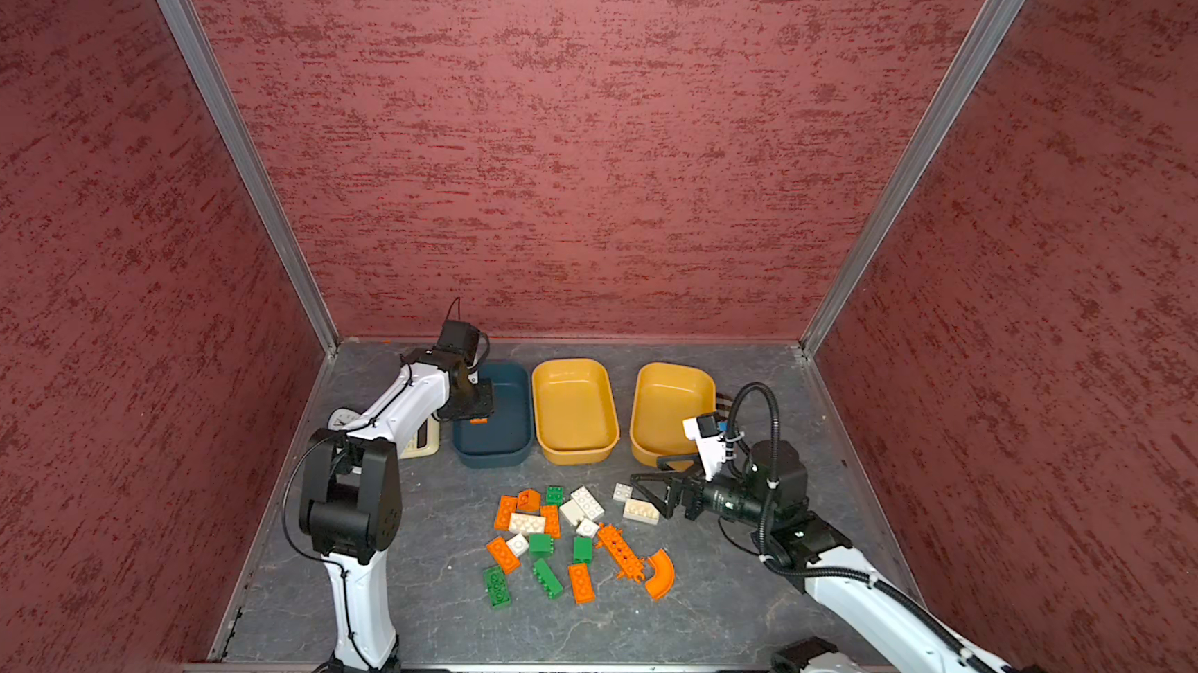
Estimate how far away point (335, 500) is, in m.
0.542
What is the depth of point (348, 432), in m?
0.556
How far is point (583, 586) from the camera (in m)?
0.856
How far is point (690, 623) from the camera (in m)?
0.830
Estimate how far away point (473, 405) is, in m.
0.879
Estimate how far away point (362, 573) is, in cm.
56.3
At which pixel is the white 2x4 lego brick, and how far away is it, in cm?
(582, 503), 94.8 cm
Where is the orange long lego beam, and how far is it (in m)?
(611, 540), 0.904 m
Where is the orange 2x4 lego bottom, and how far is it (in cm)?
(582, 590), 85.2 cm
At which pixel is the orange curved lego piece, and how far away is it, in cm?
(661, 583), 86.1 cm
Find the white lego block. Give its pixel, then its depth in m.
(571, 508), 0.944 m
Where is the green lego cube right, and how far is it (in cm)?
(582, 548), 87.9 cm
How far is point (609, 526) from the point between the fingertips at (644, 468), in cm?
18.8
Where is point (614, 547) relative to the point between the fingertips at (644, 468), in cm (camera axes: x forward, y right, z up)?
10.8, -3.4, -15.8
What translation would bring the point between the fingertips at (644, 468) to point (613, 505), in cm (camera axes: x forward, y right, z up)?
17.2, -2.7, -9.7
